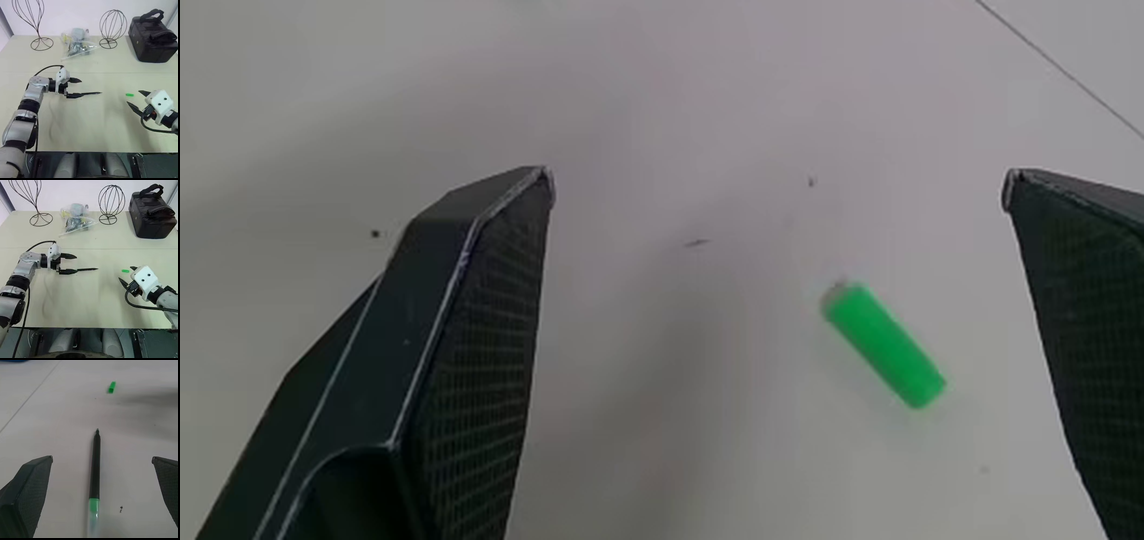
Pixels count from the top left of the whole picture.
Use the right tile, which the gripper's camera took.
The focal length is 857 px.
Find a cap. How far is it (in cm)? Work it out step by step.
Location: (883, 346)
Endpoints: (831, 285), (934, 399)
Apparent span = √((934 - 831)² + (399 - 285)²) = 154 px
Real span ≈ 3.8 cm
Distance from the camera = focal length · real span / apparent span = 857 · 3.8 / 154 = 21.1 cm
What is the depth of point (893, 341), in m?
0.22
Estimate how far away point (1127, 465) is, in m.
0.07
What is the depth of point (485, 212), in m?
0.08
